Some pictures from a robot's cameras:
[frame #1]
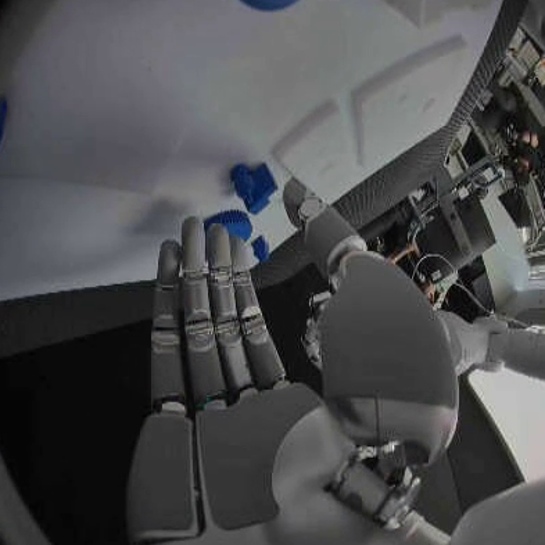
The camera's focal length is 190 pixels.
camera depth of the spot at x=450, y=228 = 28.8 inches
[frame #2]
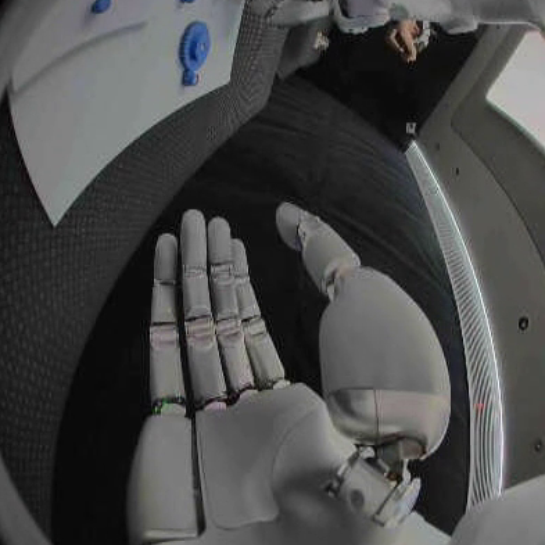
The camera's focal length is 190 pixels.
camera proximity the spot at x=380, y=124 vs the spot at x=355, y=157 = The spot at x=355, y=157
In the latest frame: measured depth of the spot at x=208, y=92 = 11.2 inches
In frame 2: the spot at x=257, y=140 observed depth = 44.8 inches
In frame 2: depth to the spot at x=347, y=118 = 76.6 inches
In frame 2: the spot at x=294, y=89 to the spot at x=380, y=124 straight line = 54.5 inches
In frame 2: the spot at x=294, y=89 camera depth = 73.6 inches
